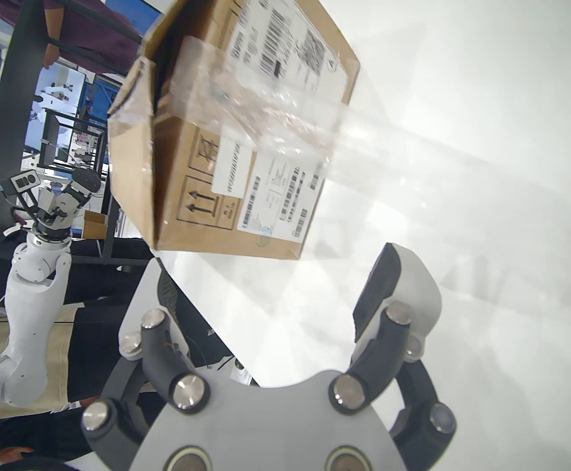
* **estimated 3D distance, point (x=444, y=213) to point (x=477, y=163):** 4.6 centimeters
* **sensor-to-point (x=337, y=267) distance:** 23.7 centimeters
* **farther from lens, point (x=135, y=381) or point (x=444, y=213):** point (x=444, y=213)
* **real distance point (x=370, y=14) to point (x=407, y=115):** 15.9 centimeters
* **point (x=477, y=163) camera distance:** 15.7 centimeters
